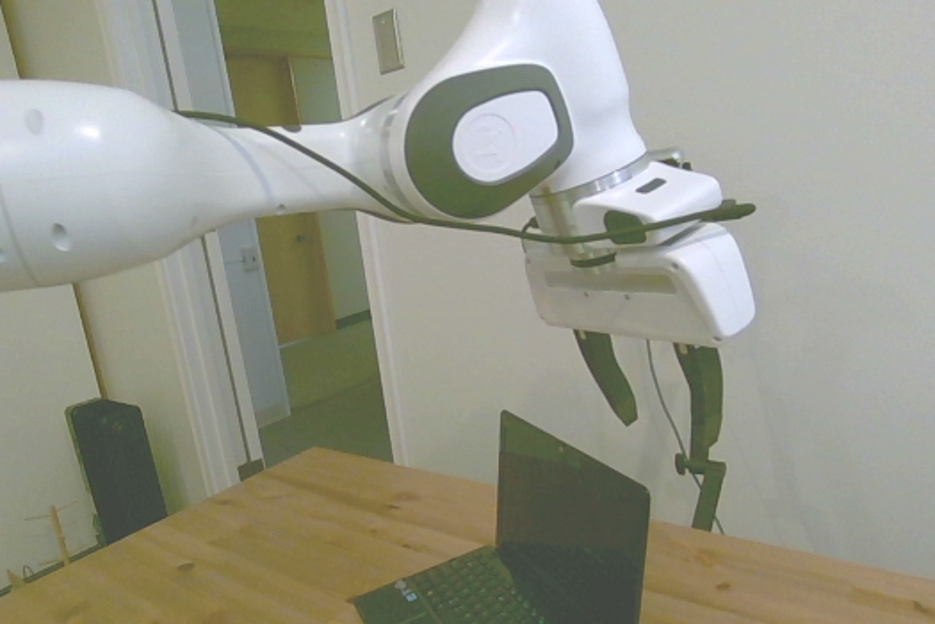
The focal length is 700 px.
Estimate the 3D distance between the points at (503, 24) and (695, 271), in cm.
19.0
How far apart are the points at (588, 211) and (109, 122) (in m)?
0.287
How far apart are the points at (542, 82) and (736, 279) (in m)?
0.170
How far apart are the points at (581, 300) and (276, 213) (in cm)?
24.0
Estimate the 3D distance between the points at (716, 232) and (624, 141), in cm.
8.4
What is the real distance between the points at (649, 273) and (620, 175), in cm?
6.8
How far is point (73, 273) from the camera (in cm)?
37.7
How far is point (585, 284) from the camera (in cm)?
52.9
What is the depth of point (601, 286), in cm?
51.3
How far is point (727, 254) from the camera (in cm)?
43.1
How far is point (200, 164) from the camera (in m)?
0.437
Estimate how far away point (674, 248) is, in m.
0.424
